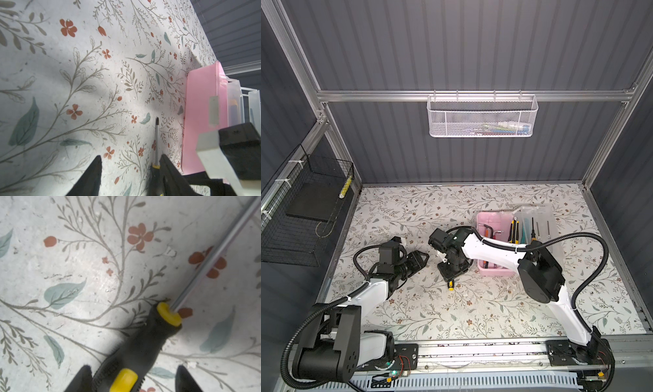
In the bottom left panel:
Report the screwdriver at (136, 353)'s offset above or below the gripper's aim line in the gripper frame. A rough figure will do.
Answer: 1 centimeter up
What's the camera's distance to the screwdriver at (136, 353)? A rough figure will do.
Answer: 10 centimeters
